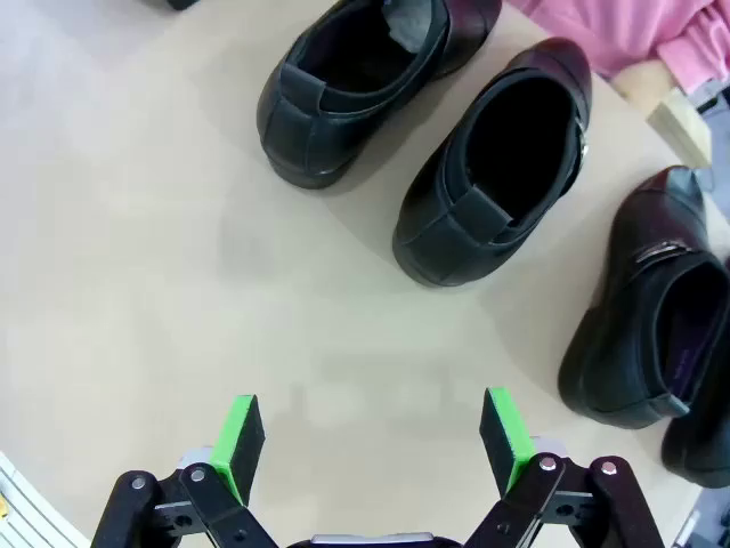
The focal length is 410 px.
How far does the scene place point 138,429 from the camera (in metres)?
0.232

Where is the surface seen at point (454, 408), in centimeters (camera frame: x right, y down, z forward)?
(6.0, 8.5, 26.7)

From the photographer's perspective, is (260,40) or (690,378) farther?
(260,40)

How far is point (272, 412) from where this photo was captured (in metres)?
0.249

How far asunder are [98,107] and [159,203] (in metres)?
0.109

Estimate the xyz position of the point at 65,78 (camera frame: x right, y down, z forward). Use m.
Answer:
(-0.258, -0.175, 0.258)

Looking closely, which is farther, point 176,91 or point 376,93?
point 176,91

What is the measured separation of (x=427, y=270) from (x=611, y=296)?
0.147m

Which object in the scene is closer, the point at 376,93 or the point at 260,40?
the point at 376,93

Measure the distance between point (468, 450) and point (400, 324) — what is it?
0.100 metres

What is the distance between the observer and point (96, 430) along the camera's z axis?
0.744ft

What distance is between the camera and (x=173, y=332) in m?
0.247

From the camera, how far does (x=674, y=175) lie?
0.956ft

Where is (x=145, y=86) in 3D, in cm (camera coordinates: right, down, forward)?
(-17.3, -15.3, 26.8)

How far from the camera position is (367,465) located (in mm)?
253

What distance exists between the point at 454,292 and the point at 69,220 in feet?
0.929

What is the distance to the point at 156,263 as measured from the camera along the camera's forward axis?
9.90 inches

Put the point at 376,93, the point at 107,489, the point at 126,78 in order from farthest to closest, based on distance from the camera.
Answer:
the point at 126,78 > the point at 107,489 > the point at 376,93

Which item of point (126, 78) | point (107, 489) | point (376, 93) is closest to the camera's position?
point (376, 93)

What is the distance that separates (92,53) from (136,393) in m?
0.287

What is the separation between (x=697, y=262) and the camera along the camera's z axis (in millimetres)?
206

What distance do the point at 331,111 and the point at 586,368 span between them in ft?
0.763

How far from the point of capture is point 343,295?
0.878ft
